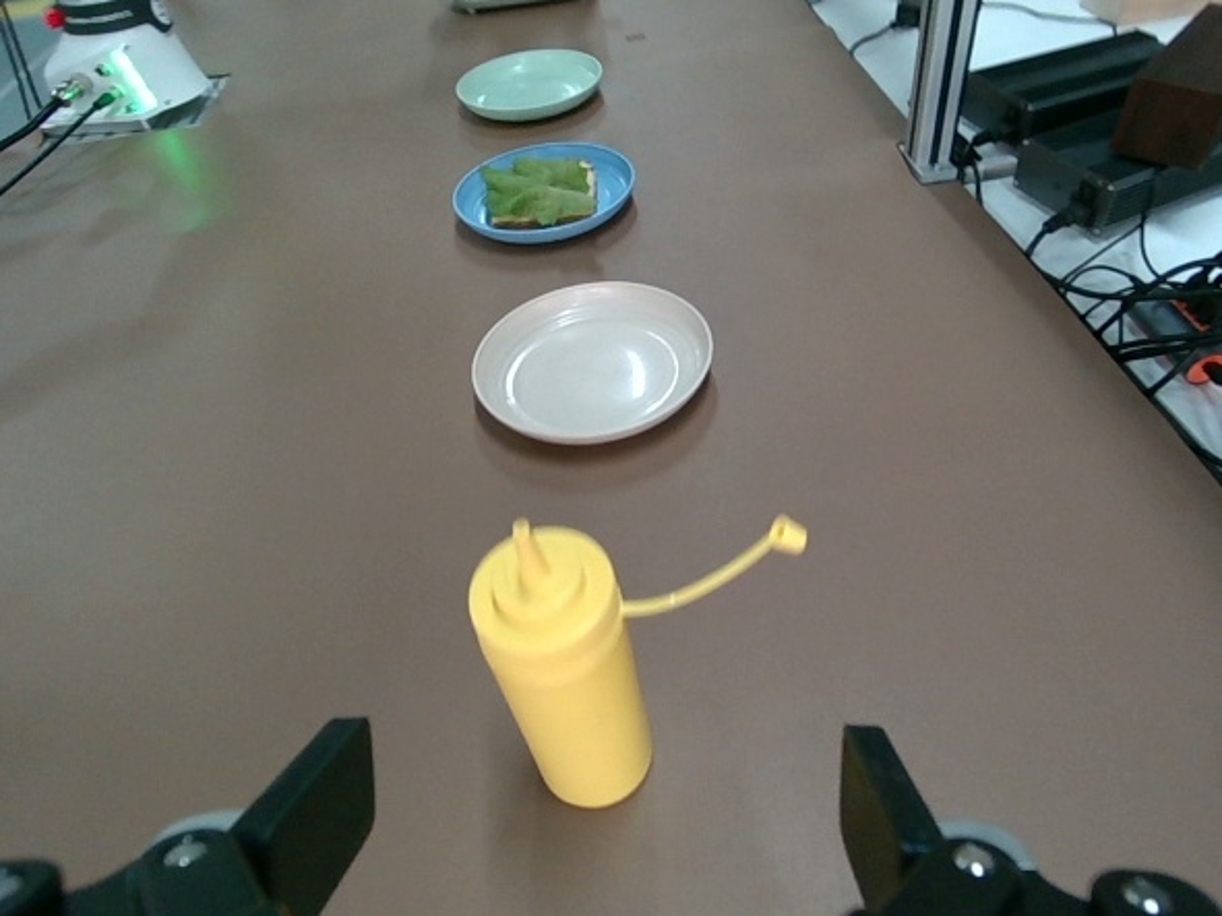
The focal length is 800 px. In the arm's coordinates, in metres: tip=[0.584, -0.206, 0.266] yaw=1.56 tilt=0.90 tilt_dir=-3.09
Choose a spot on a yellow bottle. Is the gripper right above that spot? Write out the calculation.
Yellow bottle: at (561, 664)
Spot straight below the gripper: below the image
Gap right in the image ~ -0.039 m
Gap up in the image ~ 0.087 m
Image right, in the arm's axes = (cos(yaw), sin(yaw)) = (cos(1.56), sin(1.56)) = (0.011, 1.000)
Image up, in the arm's axes = (-sin(yaw), cos(yaw)) = (-1.000, 0.011)
Move = gap right * image right + gap up * image up = -0.039 * (0.011, 1.000) + 0.087 * (-1.000, 0.011) = (-0.087, -0.038) m
Target = tip + move = (0.584, -0.206) + (-0.087, -0.038) = (0.497, -0.244) m
Distance to move = sqrt((-0.087)**2 + (-0.038)**2) = 0.095 m
Lined up (within 0.02 m)? 0.095 >= 0.02, so no
